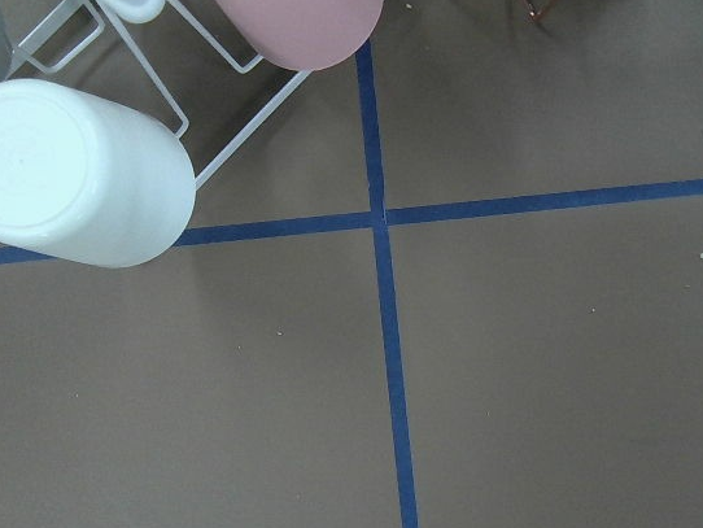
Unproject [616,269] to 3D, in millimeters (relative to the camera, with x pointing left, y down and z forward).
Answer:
(-163, 3, 367)

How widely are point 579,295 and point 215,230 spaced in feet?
0.739

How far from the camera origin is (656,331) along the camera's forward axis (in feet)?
1.204

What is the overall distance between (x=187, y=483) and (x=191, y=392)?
55 millimetres

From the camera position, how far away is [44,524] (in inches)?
14.53

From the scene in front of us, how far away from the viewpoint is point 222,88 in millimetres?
366

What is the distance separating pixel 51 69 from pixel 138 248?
17.7cm

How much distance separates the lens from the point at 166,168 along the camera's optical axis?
0.254 m

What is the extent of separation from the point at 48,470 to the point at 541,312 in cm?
31.5

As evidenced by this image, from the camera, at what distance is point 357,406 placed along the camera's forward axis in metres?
0.368

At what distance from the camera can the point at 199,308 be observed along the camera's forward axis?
368 millimetres

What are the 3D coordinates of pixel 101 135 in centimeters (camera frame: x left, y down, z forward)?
(8.6, -4.4, 21.1)

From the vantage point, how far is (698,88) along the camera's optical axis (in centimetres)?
36.6

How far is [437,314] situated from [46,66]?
0.277m

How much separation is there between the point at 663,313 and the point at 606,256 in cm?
5.0

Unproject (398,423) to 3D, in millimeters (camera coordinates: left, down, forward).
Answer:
(-29, 98, 368)

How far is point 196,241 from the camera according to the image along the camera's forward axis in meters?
0.368

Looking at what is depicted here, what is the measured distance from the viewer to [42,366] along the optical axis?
0.368 meters
